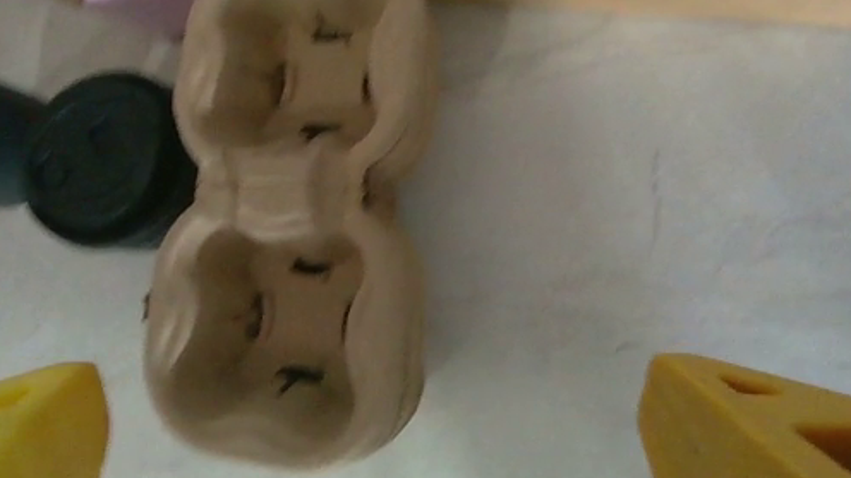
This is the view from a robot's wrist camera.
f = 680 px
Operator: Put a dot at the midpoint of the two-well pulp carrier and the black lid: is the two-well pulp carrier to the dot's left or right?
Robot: Right
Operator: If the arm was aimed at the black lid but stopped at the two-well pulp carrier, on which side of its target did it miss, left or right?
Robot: Right
